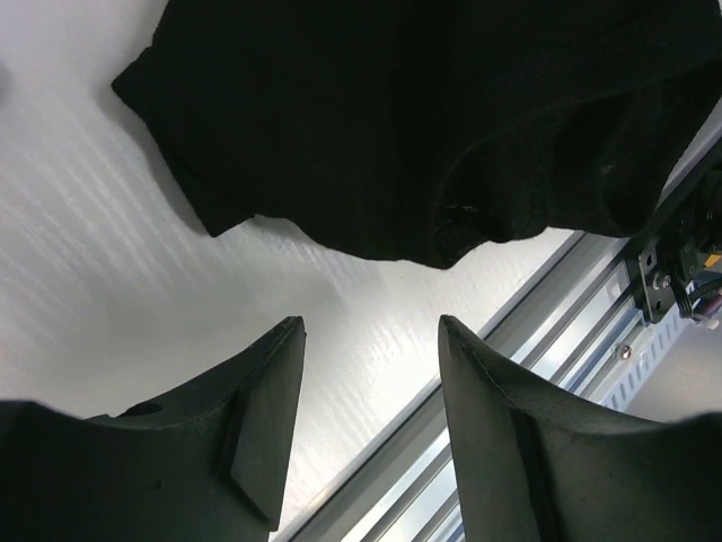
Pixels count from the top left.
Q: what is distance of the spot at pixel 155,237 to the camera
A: about 13.3 cm
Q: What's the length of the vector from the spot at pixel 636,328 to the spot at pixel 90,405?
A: about 32.5 cm
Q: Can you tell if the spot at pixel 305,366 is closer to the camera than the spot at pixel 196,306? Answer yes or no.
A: no
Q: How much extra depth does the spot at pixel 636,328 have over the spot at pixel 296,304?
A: about 14.3 cm
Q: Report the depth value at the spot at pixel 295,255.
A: about 16.0 cm
